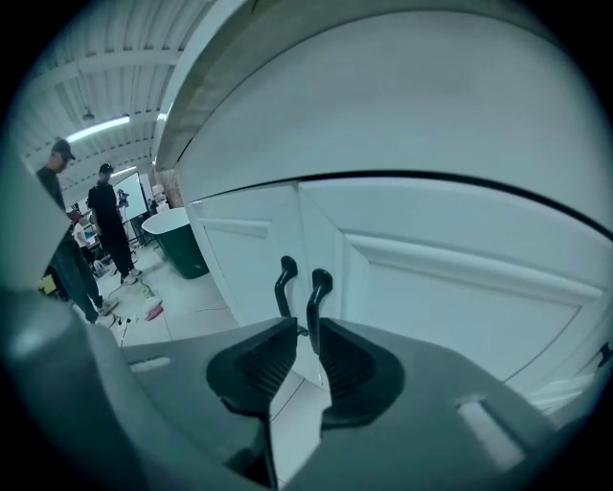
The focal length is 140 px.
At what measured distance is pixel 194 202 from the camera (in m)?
0.212

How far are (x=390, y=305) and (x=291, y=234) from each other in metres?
0.085

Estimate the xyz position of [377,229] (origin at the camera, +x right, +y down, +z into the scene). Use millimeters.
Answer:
(34, -8, 68)

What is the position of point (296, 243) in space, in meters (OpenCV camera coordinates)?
(-0.009, -0.002, 0.109)

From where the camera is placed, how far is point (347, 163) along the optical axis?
0.062m

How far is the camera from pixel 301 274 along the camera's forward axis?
0.129m

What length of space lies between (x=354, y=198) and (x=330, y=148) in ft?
0.090

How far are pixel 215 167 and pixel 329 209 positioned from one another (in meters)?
0.141

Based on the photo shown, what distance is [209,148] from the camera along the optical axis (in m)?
0.125

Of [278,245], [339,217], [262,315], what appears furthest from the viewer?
[262,315]

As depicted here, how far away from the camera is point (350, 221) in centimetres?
7.5

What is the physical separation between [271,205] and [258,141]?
48 millimetres

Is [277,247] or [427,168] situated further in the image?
[277,247]

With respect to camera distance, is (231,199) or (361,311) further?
(231,199)

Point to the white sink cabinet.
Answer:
[460, 288]

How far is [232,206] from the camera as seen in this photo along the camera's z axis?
141 millimetres

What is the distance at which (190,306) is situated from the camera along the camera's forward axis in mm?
827

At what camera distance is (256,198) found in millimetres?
114
